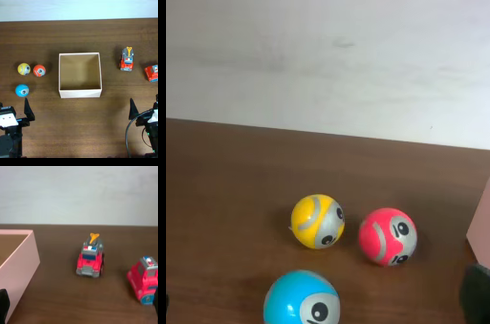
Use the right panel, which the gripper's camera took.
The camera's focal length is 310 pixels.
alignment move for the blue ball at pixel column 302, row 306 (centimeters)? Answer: Left 1.0cm, down 10.9cm.
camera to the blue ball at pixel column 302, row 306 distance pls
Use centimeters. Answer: 21.9cm.
